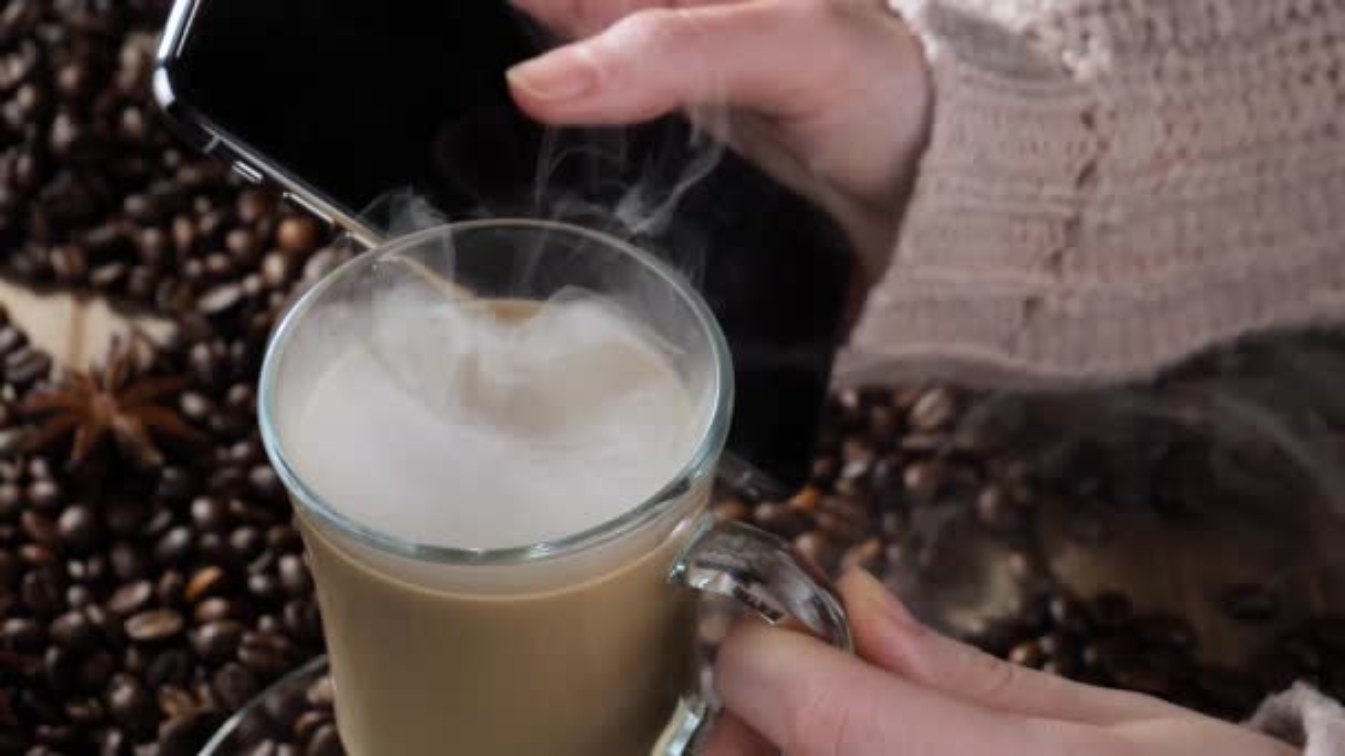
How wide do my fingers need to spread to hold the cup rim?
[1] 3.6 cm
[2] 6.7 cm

2

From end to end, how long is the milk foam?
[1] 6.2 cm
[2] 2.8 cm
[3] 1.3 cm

1

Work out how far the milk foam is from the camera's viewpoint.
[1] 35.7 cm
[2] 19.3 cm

1

